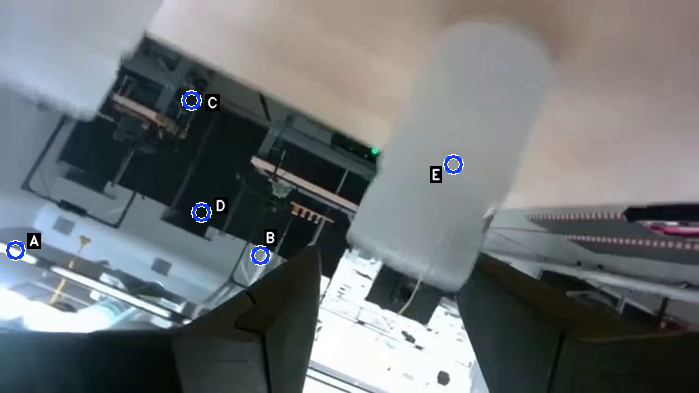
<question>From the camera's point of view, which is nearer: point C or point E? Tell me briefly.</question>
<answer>The closer one is point E.</answer>
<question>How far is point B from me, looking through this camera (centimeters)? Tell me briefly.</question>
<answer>317 cm from the camera.</answer>
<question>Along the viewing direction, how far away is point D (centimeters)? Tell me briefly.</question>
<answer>Approximately 296 cm.</answer>
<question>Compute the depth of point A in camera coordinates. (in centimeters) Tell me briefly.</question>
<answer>That's 261 cm.</answer>
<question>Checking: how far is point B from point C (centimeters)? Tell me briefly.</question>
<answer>Around 141 cm, point to point.</answer>
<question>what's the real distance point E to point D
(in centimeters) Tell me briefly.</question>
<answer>Estimated: 316 cm.</answer>
